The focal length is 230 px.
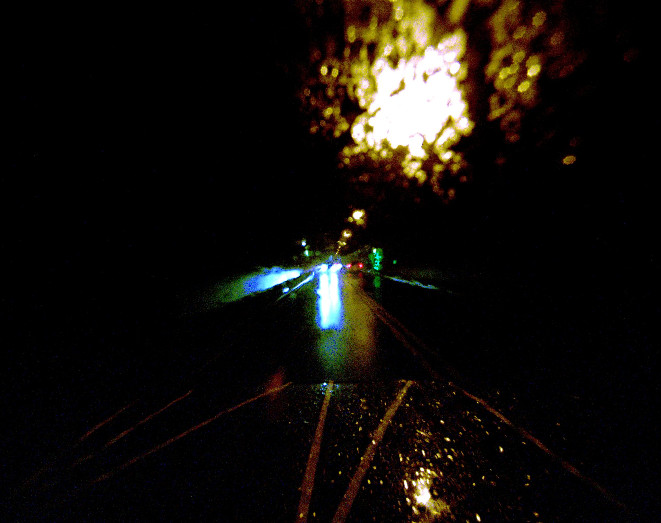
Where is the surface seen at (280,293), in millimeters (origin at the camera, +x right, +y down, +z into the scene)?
(-2600, 1506, 11768)

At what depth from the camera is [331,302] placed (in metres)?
9.62

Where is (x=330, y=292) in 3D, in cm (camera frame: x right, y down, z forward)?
(-5, 157, 1316)

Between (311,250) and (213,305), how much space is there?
1294 inches

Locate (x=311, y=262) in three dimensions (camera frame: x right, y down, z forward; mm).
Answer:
(-3667, -203, 42638)

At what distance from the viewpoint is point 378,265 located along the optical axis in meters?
34.3

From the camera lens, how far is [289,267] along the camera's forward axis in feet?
67.5

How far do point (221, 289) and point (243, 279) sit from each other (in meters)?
1.90

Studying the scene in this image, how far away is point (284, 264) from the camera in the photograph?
18.2 metres

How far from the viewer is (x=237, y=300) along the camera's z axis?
8697 millimetres

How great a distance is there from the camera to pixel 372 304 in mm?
9067

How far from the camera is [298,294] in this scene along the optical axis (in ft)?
41.2

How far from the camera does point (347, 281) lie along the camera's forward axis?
67.9ft

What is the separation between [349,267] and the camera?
32.5m
